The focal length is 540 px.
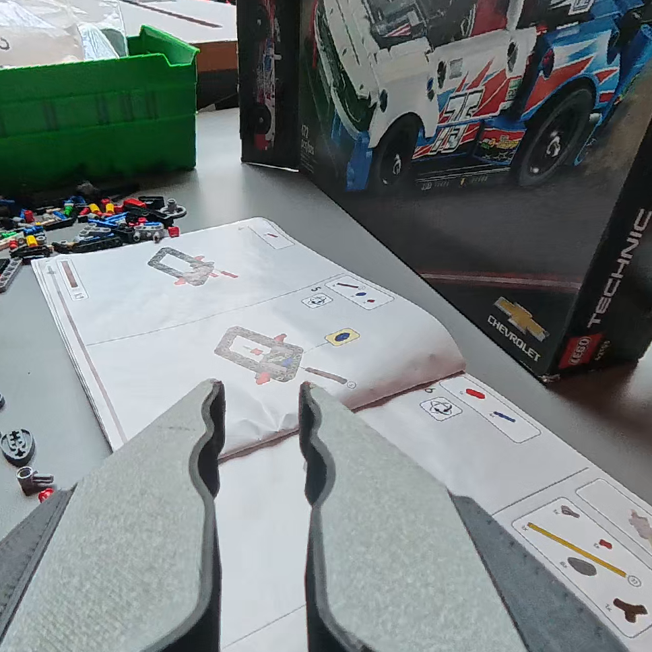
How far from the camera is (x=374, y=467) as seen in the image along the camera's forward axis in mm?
100

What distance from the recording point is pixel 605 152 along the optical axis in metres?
0.27

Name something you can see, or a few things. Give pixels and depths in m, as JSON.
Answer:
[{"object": "open instruction booklet", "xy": [247, 296], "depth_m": 0.376}]

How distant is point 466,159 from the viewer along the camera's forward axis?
361mm

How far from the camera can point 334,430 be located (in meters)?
0.11

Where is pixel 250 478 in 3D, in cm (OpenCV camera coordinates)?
(-3.5, 7.1, 23.1)

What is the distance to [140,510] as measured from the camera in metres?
0.08

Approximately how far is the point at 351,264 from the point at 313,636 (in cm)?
36.9

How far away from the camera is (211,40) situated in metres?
0.81

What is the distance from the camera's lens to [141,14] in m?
1.10

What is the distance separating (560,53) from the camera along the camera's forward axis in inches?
11.48

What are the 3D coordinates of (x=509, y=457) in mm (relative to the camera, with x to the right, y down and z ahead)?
(83, 64, 254)
